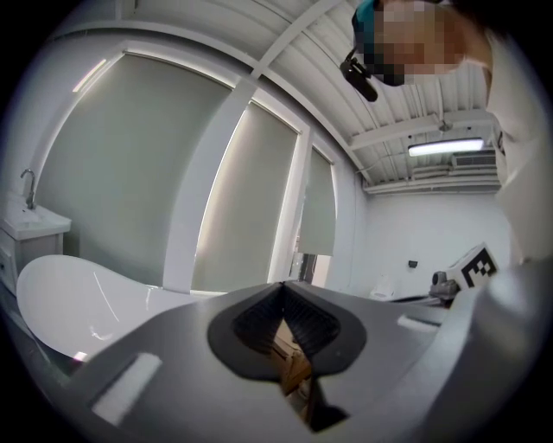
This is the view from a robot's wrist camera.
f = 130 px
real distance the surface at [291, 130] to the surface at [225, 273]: 1.91 metres
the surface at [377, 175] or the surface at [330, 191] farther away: the surface at [377, 175]
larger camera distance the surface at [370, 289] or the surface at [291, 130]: the surface at [370, 289]
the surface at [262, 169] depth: 1.32 metres
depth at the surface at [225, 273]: 1.11 metres
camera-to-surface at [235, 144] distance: 1.13 metres
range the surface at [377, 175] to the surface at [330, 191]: 1.58 metres
